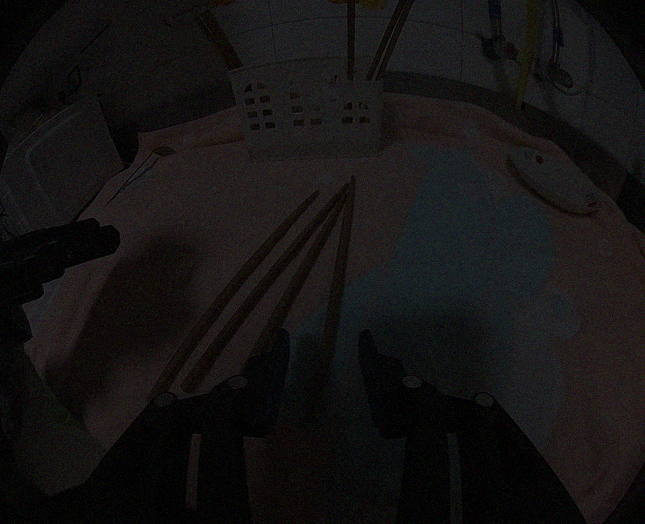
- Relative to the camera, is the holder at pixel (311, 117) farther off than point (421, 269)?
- Yes.
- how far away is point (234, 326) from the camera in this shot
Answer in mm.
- ~155 mm.
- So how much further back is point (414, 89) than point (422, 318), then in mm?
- ~161 mm.
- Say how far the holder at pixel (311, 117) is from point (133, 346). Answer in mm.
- ~308 mm.
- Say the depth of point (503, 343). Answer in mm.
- ~128 mm.
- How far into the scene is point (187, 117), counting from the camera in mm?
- ~389 mm.
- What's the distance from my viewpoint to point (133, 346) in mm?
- ~147 mm.
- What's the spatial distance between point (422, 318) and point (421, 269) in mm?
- ~42 mm.
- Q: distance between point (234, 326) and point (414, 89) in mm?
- ~434 mm.
